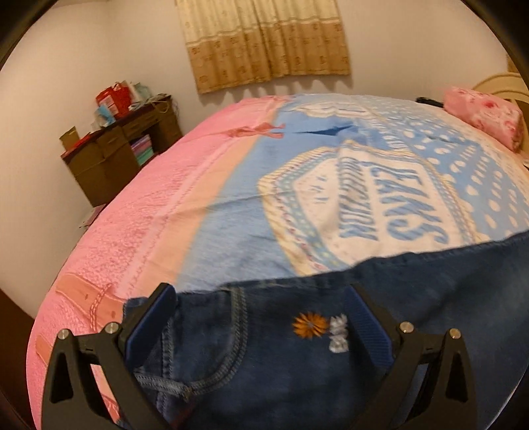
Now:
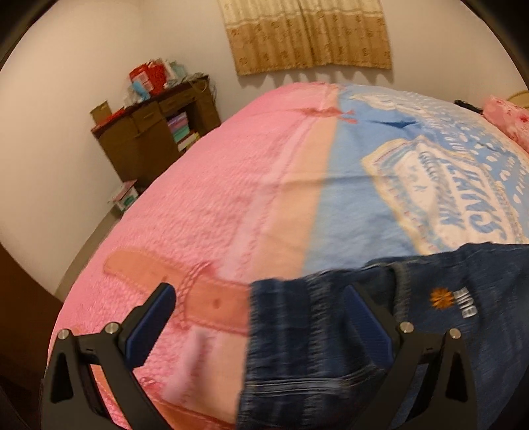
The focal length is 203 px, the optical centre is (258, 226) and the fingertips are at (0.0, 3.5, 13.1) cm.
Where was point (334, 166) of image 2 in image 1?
[226, 191]
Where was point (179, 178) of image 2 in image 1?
[108, 213]
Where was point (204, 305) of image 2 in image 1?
[106, 315]
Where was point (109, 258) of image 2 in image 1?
[60, 281]
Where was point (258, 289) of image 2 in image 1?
[127, 304]
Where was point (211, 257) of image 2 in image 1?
[112, 280]
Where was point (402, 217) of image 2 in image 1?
[285, 236]
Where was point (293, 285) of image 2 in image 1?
[150, 302]
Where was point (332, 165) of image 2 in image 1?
[225, 189]
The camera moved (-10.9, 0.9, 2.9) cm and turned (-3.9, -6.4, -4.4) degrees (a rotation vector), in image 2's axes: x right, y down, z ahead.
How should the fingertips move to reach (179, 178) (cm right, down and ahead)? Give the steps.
Match in image 1: (108, 213)
Lens distortion: too large to triangulate
Estimated depth ≈ 27.8 cm
Right of the camera ≈ -11.6 cm
Down from the camera ≈ -7.1 cm
From the fingertips = (right, down, depth) − fingertips = (-11.6, -7.1, 27.8) − (0.0, 3.5, 13.1) = (-11.6, -10.6, 14.7) cm
Is that point where the fingertips would close? no
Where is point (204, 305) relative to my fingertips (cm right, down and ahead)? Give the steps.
Match in image 1: (106, 315)
Lens distortion: too large to triangulate
Estimated depth ≈ 15.2 cm
Right of the camera ≈ -4.4 cm
Down from the camera ≈ 6.4 cm
From the fingertips = (right, down, depth) − fingertips = (-4.4, 6.4, 15.2) − (0.0, 3.5, 13.1) = (-4.4, 2.9, 2.1) cm
Is that point where the fingertips would close? no
